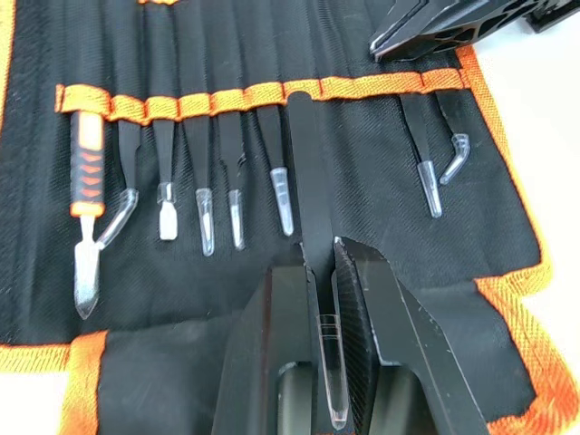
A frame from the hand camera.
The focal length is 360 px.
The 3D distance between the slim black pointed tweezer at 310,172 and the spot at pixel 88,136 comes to 8.7 centimetres.
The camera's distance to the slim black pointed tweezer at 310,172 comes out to 11.7 centimetres.
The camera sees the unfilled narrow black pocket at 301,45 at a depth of 16.0 centimetres.
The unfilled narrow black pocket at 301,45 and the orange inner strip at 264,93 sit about 3.1 centimetres from each other.
